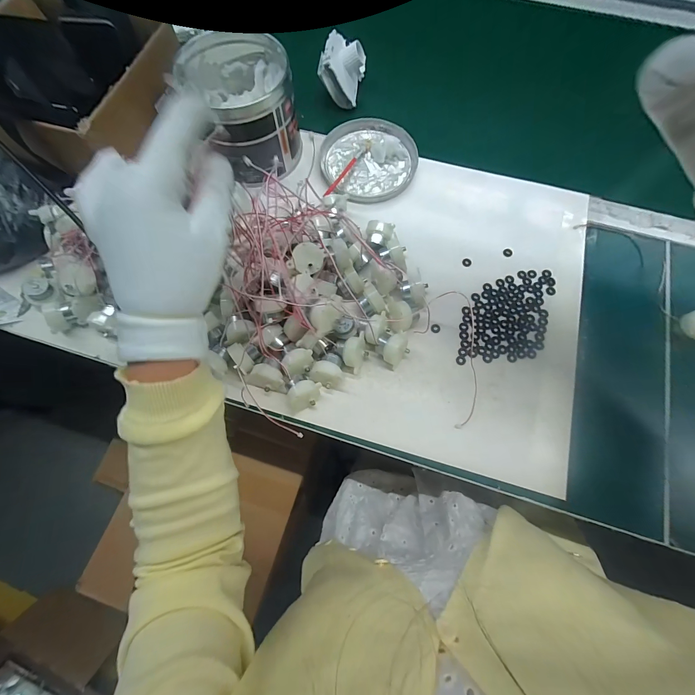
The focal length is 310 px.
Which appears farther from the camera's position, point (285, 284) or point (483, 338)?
point (483, 338)

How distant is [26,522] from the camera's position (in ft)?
3.770

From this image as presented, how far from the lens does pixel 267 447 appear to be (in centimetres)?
54.2

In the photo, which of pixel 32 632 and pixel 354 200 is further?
pixel 32 632

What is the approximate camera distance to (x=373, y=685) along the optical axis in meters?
0.167

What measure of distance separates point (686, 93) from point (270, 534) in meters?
0.635

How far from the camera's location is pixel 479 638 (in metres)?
0.178

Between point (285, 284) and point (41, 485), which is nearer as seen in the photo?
point (285, 284)

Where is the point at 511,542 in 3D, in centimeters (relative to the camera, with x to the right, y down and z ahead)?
(13.2, 15.7, 25.0)

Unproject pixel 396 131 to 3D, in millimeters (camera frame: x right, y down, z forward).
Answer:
(67, -298, 429)

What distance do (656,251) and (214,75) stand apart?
587 millimetres

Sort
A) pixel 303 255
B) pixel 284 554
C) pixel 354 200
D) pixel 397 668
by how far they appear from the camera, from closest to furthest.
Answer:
pixel 397 668 → pixel 303 255 → pixel 354 200 → pixel 284 554

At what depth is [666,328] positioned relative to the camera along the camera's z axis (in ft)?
1.142

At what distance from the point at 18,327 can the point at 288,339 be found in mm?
323

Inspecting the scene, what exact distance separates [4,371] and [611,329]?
1654mm

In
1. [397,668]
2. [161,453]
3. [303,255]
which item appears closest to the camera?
[397,668]

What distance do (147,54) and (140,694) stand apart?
0.556 meters

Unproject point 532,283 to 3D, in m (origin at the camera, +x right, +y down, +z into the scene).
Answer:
(0.220, -0.076, 0.370)

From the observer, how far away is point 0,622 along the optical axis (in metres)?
0.782

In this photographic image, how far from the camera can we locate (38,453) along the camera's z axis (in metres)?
1.187

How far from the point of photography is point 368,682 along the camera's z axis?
16.8 centimetres

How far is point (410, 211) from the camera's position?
39.5 cm

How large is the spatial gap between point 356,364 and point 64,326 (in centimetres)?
32.4
